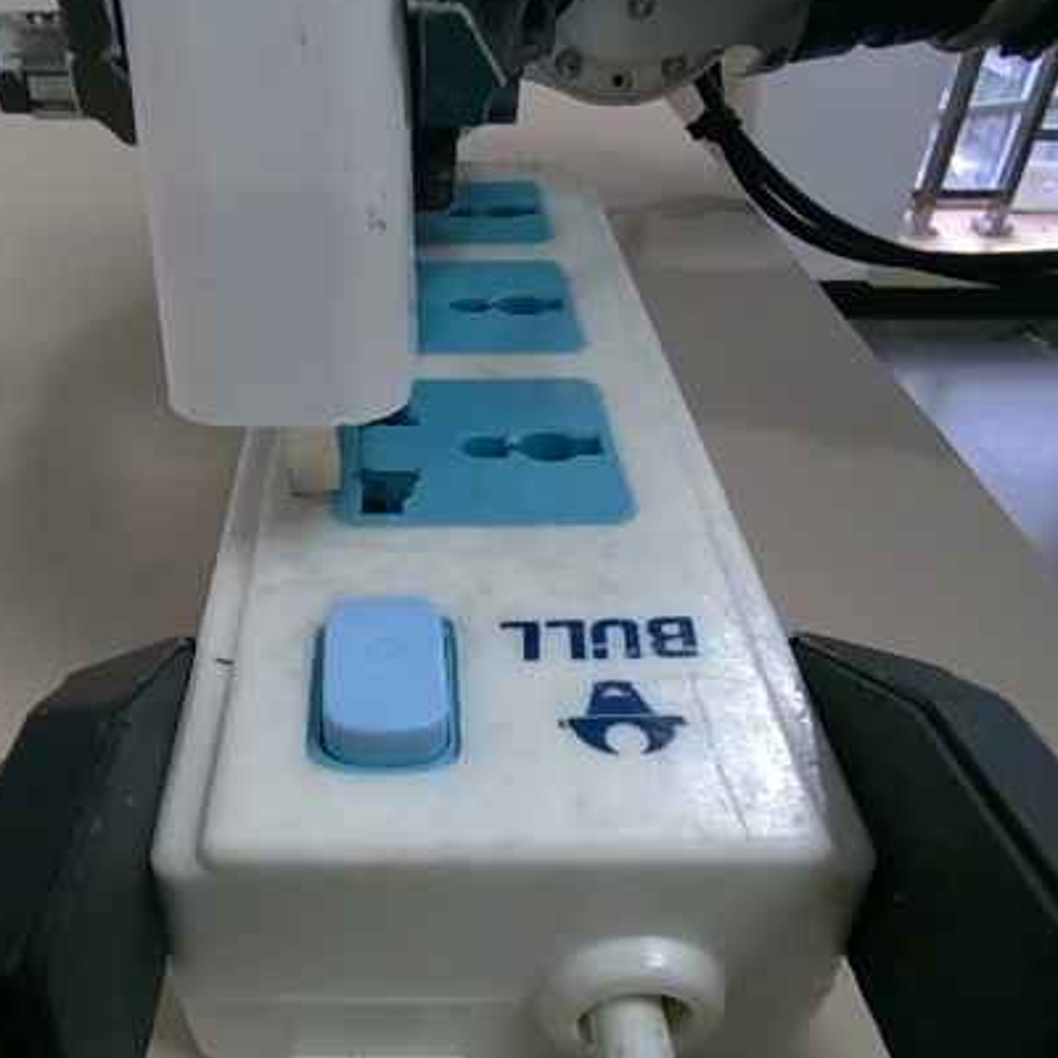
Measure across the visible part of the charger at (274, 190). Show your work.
Real size ~ 2.2 cm
Edge pixels: (145, 199), (412, 181)
Apparent size = sqrt((412 - 145)**2 + (199 - 181)**2) = 268 px
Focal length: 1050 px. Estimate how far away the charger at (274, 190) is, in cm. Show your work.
Depth = focal length * real size / apparent size = 1050 * 2.2 / 268 = 8.6 cm
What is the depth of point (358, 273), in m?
0.09
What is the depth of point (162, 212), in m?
0.08
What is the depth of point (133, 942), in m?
0.08
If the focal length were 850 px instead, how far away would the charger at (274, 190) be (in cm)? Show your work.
Depth = focal length * real size / apparent size = 850 * 2.2 / 268 = 7.0 cm
